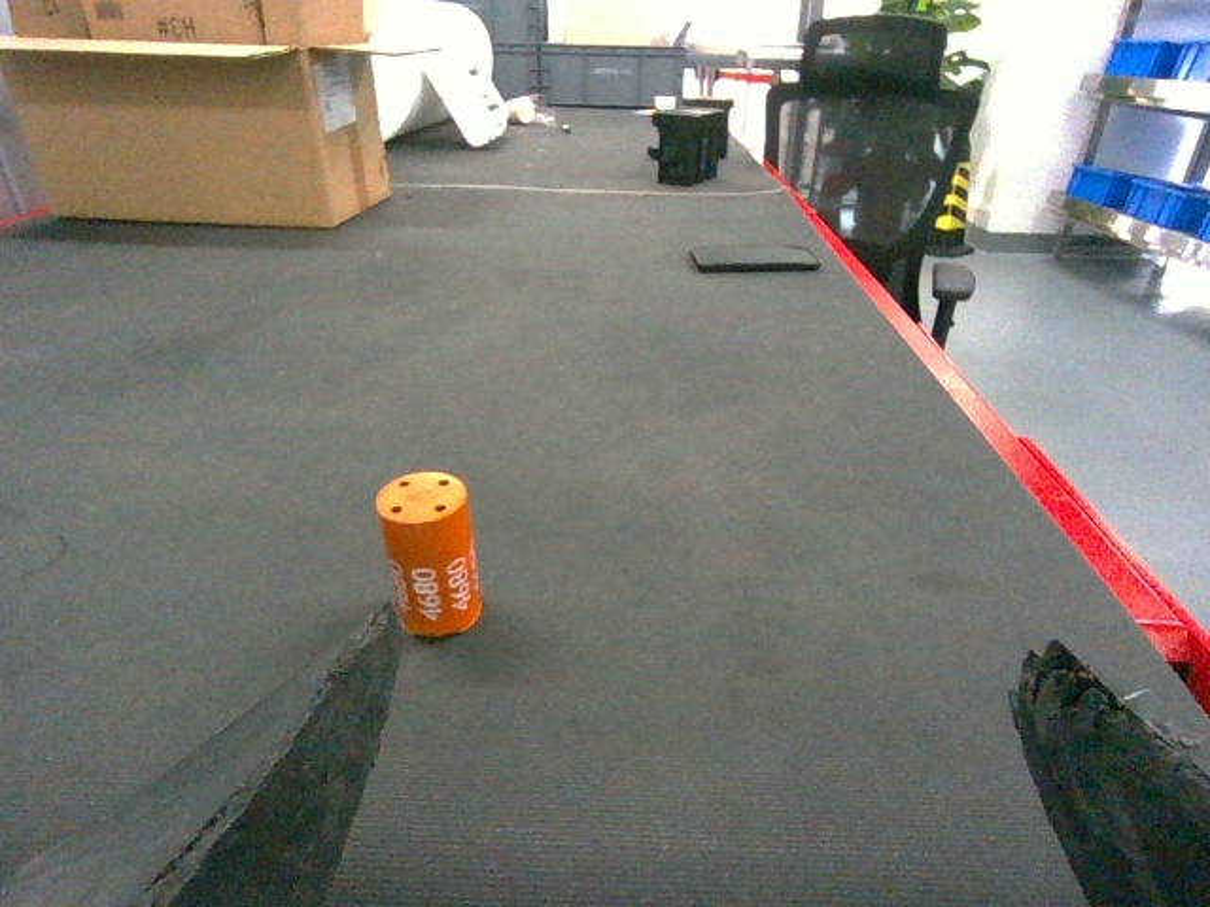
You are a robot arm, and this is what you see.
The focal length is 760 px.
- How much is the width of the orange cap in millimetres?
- 43 mm
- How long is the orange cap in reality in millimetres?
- 88 mm
